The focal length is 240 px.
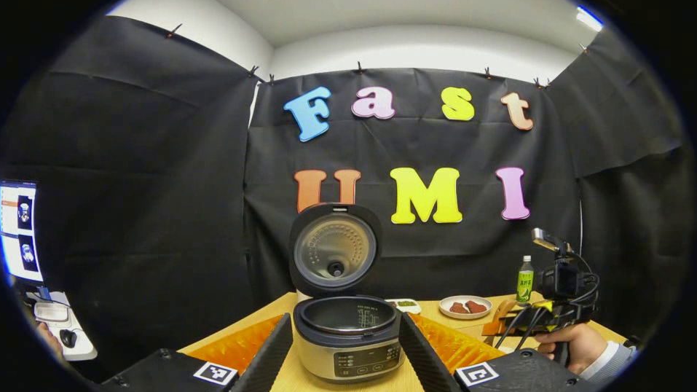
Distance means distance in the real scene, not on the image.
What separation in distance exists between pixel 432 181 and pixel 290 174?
2.332 ft

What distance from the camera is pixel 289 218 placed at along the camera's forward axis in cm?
109.3

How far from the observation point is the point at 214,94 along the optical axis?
928 mm

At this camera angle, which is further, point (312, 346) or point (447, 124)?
point (447, 124)

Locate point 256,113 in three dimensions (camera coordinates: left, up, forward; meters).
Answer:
(0.538, 0.560, 1.208)

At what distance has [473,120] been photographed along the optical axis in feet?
3.58

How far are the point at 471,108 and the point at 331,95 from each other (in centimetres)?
79.4

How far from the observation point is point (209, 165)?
92.4 cm

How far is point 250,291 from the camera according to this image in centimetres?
103.2

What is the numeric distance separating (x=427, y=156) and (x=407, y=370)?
1.04m

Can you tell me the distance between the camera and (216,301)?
0.83m

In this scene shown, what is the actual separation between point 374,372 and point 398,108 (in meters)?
1.27

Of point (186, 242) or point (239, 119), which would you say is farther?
point (239, 119)

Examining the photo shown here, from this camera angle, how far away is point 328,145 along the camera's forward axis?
117.9 centimetres

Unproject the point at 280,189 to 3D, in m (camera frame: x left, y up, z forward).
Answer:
(0.342, 0.044, 1.128)

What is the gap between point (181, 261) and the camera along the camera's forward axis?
734 millimetres

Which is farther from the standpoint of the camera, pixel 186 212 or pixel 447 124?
pixel 447 124

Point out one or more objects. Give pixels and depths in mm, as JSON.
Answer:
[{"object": "rice cooker", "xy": [347, 337], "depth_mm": 323}]
